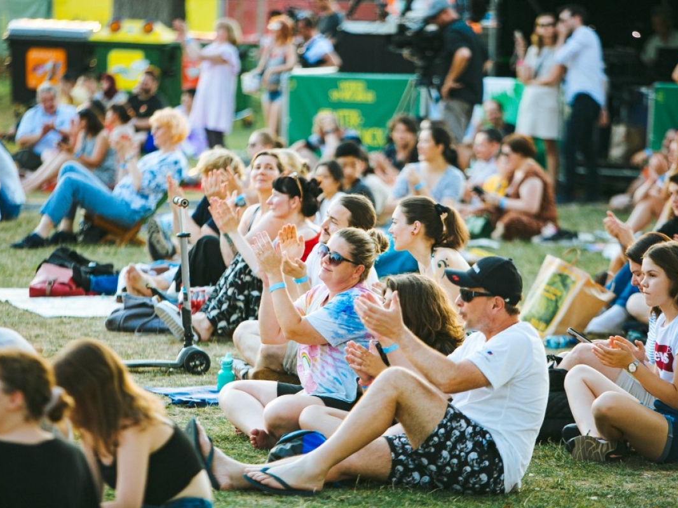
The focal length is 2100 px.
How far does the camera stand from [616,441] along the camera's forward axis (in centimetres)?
955

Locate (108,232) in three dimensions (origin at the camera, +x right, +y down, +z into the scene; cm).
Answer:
(-220, -21, 2016)

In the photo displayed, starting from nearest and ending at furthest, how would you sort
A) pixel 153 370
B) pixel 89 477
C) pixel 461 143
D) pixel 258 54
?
pixel 89 477 < pixel 153 370 < pixel 461 143 < pixel 258 54

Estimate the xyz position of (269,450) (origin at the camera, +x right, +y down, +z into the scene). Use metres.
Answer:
(-0.32, 0.89, 9.53)

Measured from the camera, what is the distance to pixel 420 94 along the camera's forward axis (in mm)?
27153

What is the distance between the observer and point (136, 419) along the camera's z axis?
6.19 metres

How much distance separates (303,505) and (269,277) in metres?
1.88

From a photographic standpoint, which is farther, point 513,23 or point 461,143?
point 513,23

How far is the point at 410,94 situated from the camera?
89.9ft

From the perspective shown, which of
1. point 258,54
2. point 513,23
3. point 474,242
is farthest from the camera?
point 258,54

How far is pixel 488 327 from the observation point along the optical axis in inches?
323

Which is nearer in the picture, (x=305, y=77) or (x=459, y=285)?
(x=459, y=285)

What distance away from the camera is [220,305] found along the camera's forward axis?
1389cm

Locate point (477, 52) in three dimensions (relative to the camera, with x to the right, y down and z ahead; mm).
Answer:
(1652, -2406, 25073)

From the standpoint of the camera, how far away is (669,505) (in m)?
8.53

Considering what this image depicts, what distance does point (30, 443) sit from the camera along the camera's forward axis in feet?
18.8

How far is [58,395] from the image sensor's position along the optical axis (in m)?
5.89

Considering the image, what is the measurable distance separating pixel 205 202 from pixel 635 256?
544 cm

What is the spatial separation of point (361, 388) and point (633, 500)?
1.63m

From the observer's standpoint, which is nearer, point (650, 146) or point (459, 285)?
point (459, 285)

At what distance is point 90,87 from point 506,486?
25.3 metres

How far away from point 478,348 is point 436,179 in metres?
11.6

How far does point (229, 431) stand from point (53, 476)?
4.42 metres
